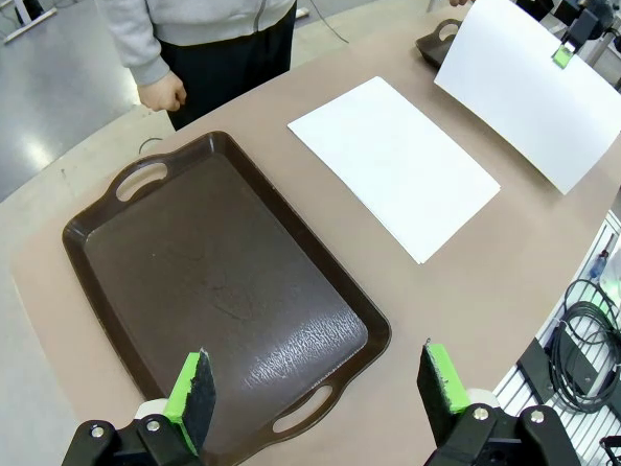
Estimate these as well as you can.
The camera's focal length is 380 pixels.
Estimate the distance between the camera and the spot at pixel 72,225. approx. 46.0 cm
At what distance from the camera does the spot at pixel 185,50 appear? approx. 64.6 cm
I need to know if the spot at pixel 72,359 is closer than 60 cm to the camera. yes
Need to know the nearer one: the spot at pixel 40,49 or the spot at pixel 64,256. the spot at pixel 64,256
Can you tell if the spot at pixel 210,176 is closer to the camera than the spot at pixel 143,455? no
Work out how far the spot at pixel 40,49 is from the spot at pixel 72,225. approx. 237.4 cm
